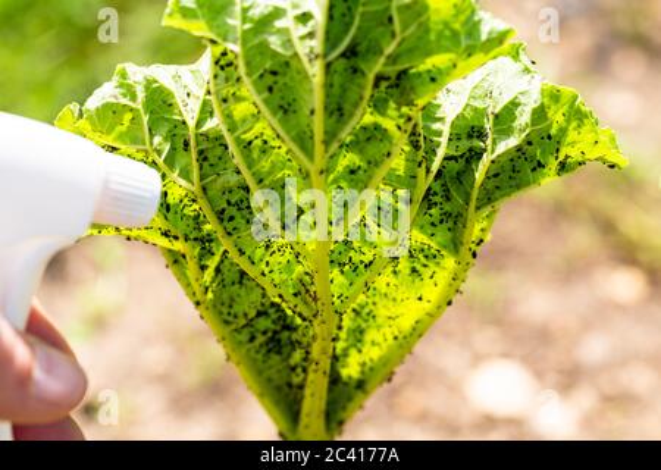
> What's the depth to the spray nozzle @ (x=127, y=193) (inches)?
Approx. 19.4 in
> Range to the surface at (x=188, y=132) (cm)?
Approx. 53.3 cm
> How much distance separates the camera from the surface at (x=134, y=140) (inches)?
Approx. 21.0 in
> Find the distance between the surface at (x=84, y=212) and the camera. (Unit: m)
Approx. 0.484 m
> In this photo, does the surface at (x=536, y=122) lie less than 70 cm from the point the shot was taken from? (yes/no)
Yes
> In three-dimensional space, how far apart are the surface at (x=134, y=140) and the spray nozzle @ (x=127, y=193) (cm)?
Approx. 4.5 cm
